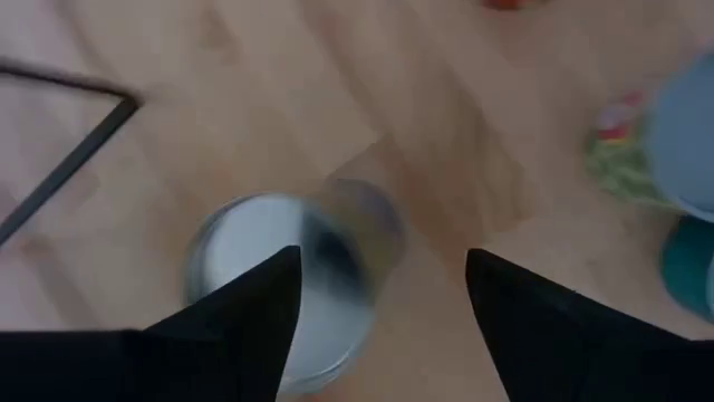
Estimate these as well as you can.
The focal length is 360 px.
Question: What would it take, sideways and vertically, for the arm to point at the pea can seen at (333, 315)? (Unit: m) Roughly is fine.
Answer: 0.02 m left and 0.02 m down.

